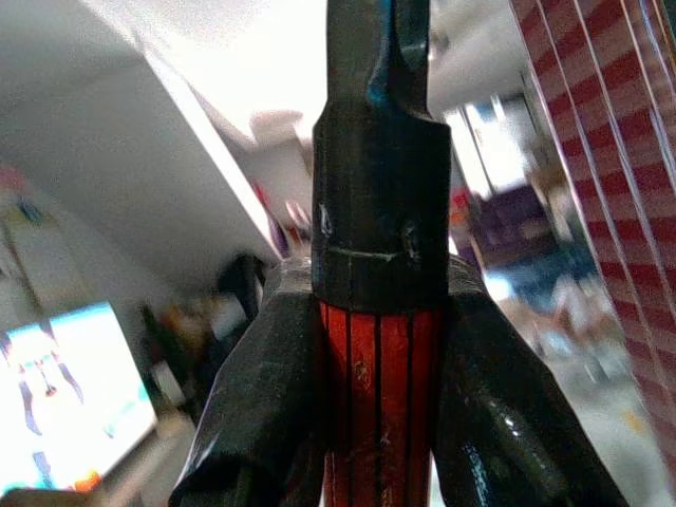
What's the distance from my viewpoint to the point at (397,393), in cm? about 6.9 centimetres
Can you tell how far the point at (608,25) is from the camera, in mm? about 378 millimetres
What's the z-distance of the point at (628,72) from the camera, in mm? about 372 millimetres
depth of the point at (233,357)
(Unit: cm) about 6.4 centimetres
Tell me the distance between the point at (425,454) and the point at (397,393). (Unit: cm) about 1.4 centimetres
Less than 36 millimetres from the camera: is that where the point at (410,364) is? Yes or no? no
